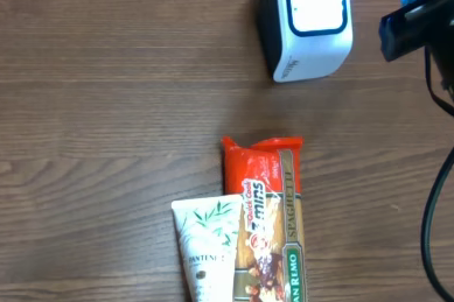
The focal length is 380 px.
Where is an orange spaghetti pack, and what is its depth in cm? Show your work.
Pixel: (262, 166)
Opposite edges: (236, 272), (303, 268)
Span in pixels = √((303 − 236)² + (272 − 268)²) = 67 px
Physical span ≈ 7.2 cm
Depth = focal length × physical span ÷ span in pixels = 380 × 7.2 ÷ 67 = 40.8 cm
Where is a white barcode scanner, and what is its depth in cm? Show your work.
Pixel: (306, 32)
Opposite edges: (260, 33), (351, 33)
Span in pixels = 351 − 260 = 91 px
Physical span ≈ 10.4 cm
Depth = focal length × physical span ÷ span in pixels = 380 × 10.4 ÷ 91 = 43.4 cm
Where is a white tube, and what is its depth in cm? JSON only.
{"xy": [207, 217], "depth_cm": 38.7}
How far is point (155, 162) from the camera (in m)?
0.419
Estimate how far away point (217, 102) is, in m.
0.449
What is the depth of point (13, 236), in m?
0.375
